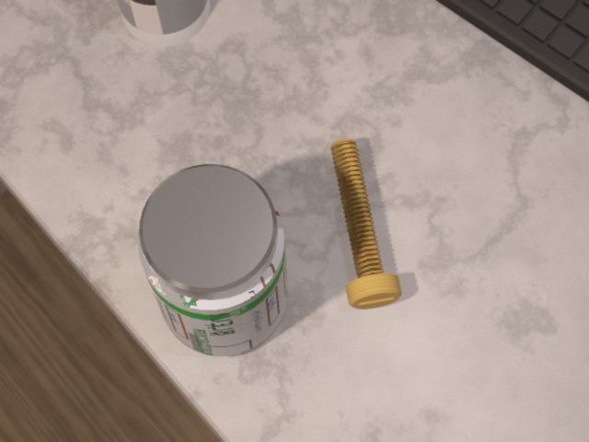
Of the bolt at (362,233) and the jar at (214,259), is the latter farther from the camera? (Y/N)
N
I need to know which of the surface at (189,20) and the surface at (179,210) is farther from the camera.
Of the surface at (189,20) and the surface at (179,210), the more remote from the camera is the surface at (189,20).
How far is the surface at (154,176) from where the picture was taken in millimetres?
The range from the camera to the surface at (154,176) is 712 mm.
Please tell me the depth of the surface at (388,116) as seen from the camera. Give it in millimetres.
Judging by eye, the surface at (388,116) is 723 mm from the camera.
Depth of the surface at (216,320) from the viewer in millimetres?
The estimated depth of the surface at (216,320) from the camera is 599 mm.
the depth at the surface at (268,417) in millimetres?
The surface at (268,417) has a depth from the camera of 658 mm.
